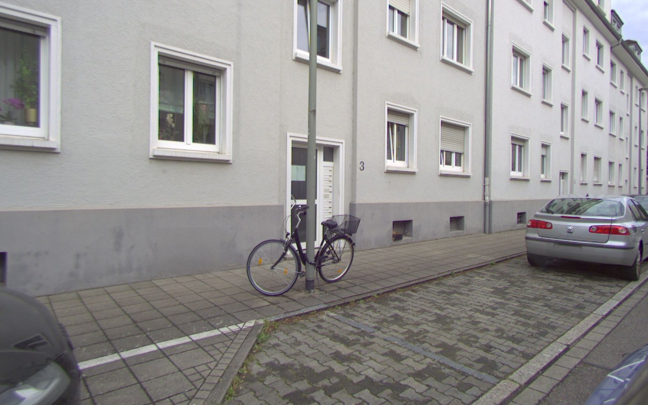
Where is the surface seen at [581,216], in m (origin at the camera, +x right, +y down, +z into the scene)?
(4.42, 0.23, 6.59)

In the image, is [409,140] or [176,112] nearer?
[176,112]

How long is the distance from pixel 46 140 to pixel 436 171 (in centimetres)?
871

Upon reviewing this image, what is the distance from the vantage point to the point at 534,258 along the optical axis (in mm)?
7650

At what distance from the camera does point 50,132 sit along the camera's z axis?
4588mm

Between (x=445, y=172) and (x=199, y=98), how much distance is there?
7.01 metres

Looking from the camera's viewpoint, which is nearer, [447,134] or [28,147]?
[28,147]

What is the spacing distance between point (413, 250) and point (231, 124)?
4.68 m

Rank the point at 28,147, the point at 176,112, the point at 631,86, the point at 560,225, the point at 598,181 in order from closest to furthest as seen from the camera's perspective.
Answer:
the point at 28,147, the point at 176,112, the point at 560,225, the point at 598,181, the point at 631,86

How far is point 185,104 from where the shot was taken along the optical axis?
5872mm

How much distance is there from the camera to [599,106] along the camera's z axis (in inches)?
849

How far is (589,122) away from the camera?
19.5 metres

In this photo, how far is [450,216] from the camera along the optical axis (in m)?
10.9

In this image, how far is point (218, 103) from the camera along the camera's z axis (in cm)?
624

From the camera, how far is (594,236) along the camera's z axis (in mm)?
6491

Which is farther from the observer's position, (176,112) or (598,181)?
(598,181)

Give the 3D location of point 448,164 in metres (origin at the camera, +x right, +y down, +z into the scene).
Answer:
(3.67, -1.09, 11.22)

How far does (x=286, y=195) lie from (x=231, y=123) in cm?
172

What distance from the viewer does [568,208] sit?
688 centimetres

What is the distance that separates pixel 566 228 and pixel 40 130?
8223mm

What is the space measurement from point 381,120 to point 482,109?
5123mm

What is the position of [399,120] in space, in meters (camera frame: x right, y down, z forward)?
(1.90, -2.00, 9.47)

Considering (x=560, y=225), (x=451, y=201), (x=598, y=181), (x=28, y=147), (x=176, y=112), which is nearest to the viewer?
(x=28, y=147)
